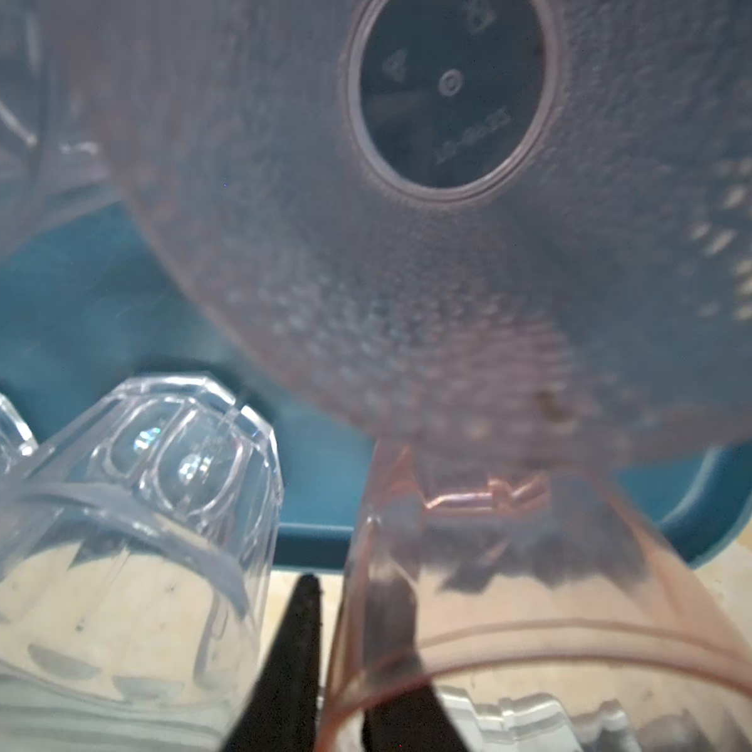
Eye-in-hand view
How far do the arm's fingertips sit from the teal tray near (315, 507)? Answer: Close to 2.4 in.
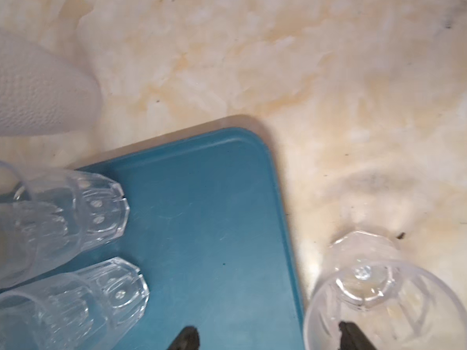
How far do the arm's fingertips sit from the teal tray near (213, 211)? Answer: Close to 6.4 in.
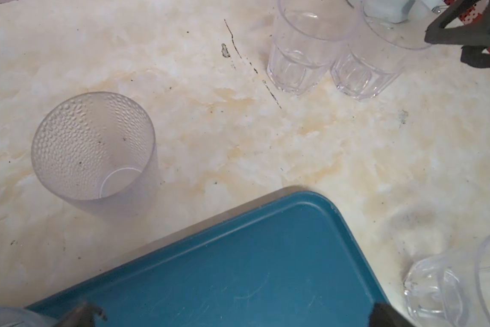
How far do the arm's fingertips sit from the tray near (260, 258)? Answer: Close to 7.0 in.
